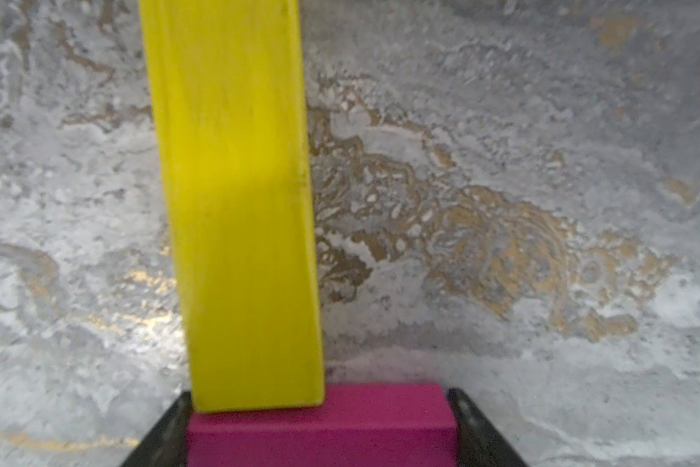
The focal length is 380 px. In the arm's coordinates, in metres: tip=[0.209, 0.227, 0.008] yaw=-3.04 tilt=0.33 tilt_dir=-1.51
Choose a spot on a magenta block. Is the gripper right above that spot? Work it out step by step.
Magenta block: pixel (320, 455)
Going straight down, the gripper lands at: (327, 412)
Offset right in the picture ≈ -0.002 m
Offset up in the picture ≈ 0.000 m
Picture right, in the arm's axes = (cos(yaw), sin(yaw)) = (cos(-3.04), sin(-3.04)) = (-0.995, -0.101)
Picture up, in the arm's axes = (-sin(yaw), cos(yaw)) = (0.101, -0.995)
Move = offset right · picture right + offset up · picture up = -0.002 · (-0.995, -0.101) + 0.000 · (0.101, -0.995) = (0.002, 0.000) m
Target = tip + move = (0.209, 0.227) + (0.002, 0.000) = (0.211, 0.227) m
Length of the move = √(0.002² + 0.000²) = 0.002 m
Lined up (within 0.02 m)? 0.002 < 0.02, so yes
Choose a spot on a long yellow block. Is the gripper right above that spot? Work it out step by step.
Long yellow block: pixel (234, 162)
Going straight down, the gripper lands at: (327, 412)
Offset right in the picture ≈ -0.019 m
Offset up in the picture ≈ 0.059 m
Picture right, in the arm's axes = (cos(yaw), sin(yaw)) = (cos(-3.04), sin(-3.04)) = (-0.995, -0.101)
Picture up, in the arm's axes = (-sin(yaw), cos(yaw)) = (0.101, -0.995)
Move = offset right · picture right + offset up · picture up = -0.019 · (-0.995, -0.101) + 0.059 · (0.101, -0.995) = (0.025, -0.057) m
Target = tip + move = (0.209, 0.227) + (0.025, -0.057) = (0.234, 0.170) m
Length of the move = √(0.025² + (-0.057)²) = 0.062 m
Lined up (within 0.02 m)? 0.062 ≥ 0.02, so no
